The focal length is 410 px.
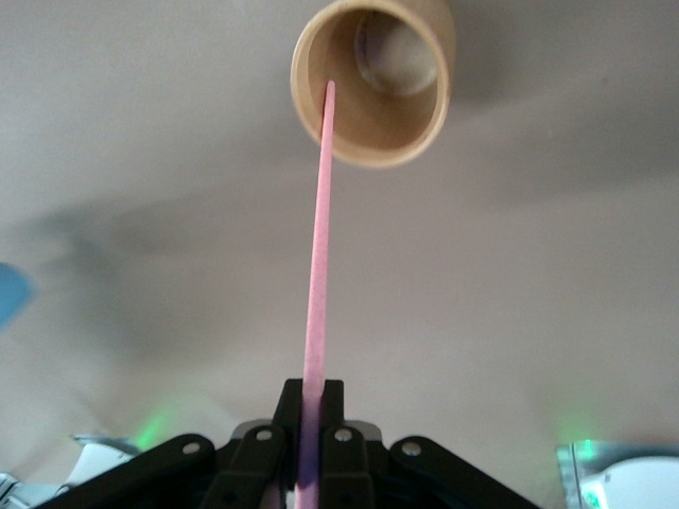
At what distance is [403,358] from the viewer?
20.32 inches

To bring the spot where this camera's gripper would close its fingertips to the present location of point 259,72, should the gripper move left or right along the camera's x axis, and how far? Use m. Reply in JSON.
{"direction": "left", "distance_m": 0.058}

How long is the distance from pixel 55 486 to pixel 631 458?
1.50 meters

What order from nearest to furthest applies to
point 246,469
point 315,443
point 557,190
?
1. point 246,469
2. point 315,443
3. point 557,190

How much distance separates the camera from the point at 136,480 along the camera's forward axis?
3.82 inches

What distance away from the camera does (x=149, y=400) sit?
2.449ft

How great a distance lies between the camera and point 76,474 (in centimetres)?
87.2

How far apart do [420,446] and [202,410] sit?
0.71 meters

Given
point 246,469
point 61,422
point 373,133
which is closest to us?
point 246,469

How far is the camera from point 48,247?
54.6 cm

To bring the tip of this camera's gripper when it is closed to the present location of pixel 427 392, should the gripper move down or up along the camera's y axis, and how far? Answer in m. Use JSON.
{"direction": "down", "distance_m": 0.123}

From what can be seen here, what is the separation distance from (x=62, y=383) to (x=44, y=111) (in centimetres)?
59.8

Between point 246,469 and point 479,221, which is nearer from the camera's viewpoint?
point 246,469

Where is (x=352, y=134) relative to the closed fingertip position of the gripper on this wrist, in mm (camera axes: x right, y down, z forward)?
(18, -138, 100)

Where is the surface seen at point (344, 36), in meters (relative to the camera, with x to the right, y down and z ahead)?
(0.002, -0.157, 0.291)

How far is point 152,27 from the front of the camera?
1.113ft

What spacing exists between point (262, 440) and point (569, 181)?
32.5 centimetres

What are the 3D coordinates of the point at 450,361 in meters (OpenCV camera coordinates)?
(0.132, 0.128, 0.499)

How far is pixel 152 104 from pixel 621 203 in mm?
423

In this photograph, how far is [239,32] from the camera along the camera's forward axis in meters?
0.33

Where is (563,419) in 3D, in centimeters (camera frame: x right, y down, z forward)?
(28.1, 20.7, 51.6)

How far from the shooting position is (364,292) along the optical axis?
463 mm

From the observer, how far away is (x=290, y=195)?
0.41 meters

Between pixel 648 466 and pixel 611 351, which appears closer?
pixel 611 351

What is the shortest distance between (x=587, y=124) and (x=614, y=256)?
0.427 feet

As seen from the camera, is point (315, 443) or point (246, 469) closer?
point (246, 469)

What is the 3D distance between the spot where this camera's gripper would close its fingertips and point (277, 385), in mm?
483
